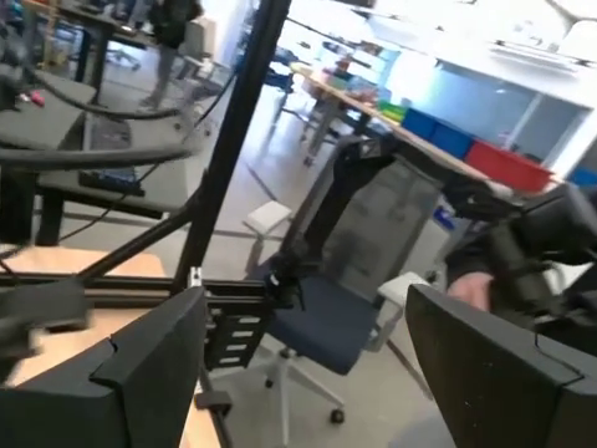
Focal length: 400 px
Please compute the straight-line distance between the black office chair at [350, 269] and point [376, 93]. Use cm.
322.8 cm
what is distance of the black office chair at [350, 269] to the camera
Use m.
1.733 m
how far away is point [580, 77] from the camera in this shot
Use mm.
4955 mm
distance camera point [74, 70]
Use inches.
126.2 in
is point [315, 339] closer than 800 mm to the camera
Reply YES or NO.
NO
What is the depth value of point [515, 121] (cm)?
525.4 cm
